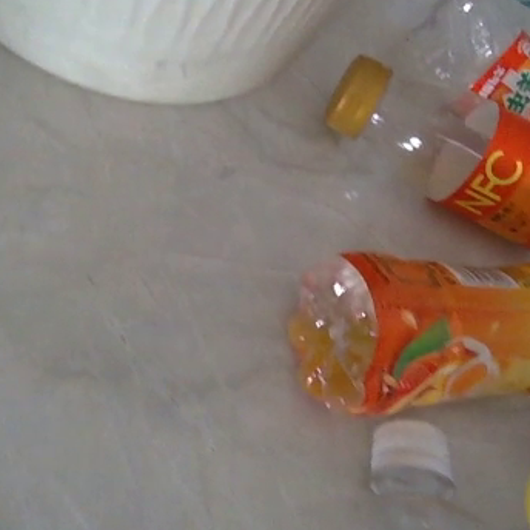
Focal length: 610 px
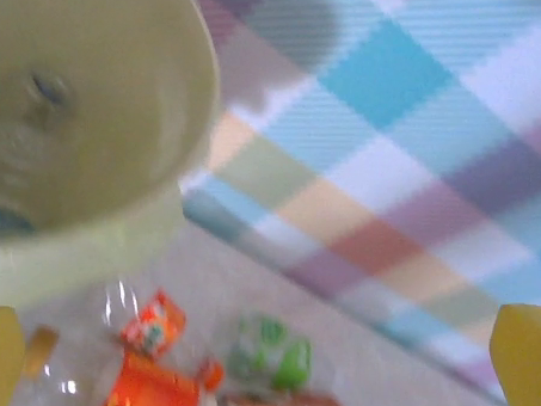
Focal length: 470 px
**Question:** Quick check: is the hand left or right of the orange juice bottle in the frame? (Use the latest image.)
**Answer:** right

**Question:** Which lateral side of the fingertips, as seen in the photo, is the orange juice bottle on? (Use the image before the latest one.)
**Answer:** right

